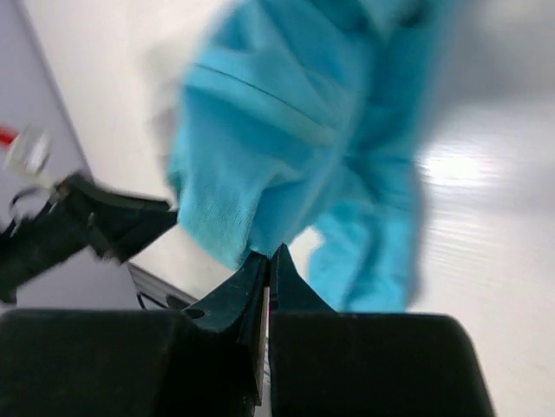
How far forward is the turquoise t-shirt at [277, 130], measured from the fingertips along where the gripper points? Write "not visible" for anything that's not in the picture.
1.8 inches
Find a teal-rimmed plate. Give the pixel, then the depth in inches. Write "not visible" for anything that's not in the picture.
not visible
